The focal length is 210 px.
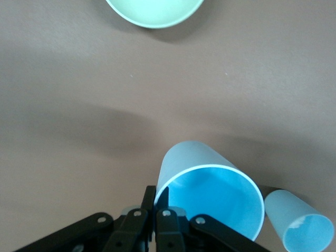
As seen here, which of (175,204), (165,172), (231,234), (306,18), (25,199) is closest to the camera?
(231,234)

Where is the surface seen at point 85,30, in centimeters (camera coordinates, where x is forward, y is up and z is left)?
(29.2, 13.7, 11.8)

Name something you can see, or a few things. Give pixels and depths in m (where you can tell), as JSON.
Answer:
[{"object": "standing cup", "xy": [299, 226]}, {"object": "held cup", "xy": [211, 194], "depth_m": 0.204}]

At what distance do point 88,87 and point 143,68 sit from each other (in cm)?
8.8

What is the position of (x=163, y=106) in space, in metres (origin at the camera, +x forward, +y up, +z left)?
(0.323, 0.031, 0.007)

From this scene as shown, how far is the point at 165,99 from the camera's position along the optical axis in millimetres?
320

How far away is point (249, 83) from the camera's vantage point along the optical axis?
1.045ft

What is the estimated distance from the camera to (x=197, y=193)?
0.214 meters

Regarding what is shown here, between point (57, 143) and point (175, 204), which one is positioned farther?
point (57, 143)

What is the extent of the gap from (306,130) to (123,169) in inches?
12.51

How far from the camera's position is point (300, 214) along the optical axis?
0.962ft

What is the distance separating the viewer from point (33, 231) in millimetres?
374

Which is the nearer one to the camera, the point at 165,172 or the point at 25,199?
the point at 165,172

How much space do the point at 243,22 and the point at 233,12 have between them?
2.1 centimetres

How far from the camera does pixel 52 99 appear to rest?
31.5cm

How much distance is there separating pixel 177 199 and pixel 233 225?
0.067m

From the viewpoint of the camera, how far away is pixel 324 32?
0.993 feet

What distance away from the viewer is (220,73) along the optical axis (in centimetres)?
31.3
